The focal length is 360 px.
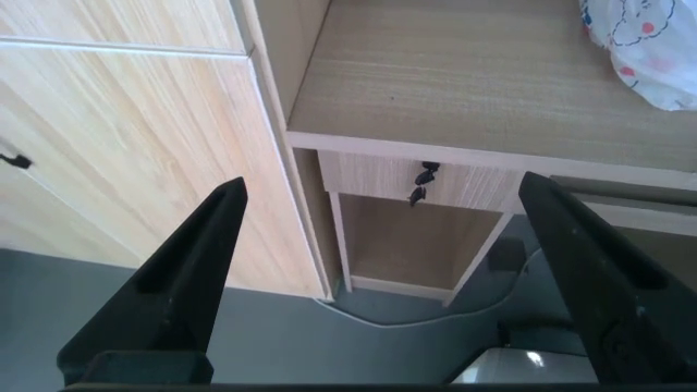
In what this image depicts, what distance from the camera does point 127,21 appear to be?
278mm

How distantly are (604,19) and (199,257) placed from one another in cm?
49.7

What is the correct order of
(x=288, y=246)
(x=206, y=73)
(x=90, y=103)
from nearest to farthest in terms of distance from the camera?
(x=206, y=73), (x=90, y=103), (x=288, y=246)

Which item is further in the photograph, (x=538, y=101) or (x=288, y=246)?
(x=288, y=246)

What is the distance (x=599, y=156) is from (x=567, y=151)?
1.24 inches

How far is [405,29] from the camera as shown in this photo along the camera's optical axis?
1.537 feet

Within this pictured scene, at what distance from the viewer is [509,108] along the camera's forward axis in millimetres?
395

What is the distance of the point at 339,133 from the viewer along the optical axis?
1.263 feet

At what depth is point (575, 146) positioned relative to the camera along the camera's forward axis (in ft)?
1.205

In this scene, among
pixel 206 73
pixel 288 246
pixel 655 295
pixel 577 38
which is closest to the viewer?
pixel 655 295

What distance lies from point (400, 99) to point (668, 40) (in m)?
0.254

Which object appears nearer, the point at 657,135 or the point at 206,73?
the point at 206,73

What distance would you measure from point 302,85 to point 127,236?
0.514 m

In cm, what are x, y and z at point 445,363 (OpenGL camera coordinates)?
(24.0, -39.6, -86.9)

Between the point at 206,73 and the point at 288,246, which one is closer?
the point at 206,73

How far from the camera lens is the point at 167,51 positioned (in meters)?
0.299

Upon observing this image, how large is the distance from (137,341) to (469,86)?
0.421 metres

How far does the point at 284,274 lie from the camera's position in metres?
0.768

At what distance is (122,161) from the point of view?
1.501 feet

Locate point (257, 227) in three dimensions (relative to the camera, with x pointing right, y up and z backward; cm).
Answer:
(-14.7, -4.2, -58.1)

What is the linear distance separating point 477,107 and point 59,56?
41.2 cm

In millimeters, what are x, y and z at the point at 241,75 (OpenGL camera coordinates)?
(-93, 110, -312)

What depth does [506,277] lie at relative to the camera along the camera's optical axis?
0.965m
